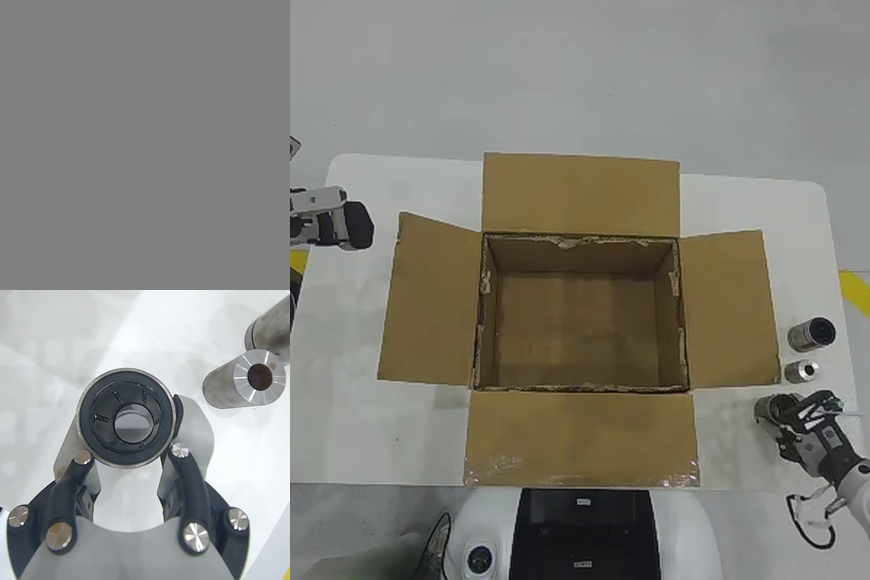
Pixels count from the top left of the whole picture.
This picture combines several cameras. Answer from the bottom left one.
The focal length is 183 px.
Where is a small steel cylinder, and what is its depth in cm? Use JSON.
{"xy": [243, 381], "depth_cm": 11.4}
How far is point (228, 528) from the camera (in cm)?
6.5
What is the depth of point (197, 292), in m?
0.169
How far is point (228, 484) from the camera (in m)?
0.162
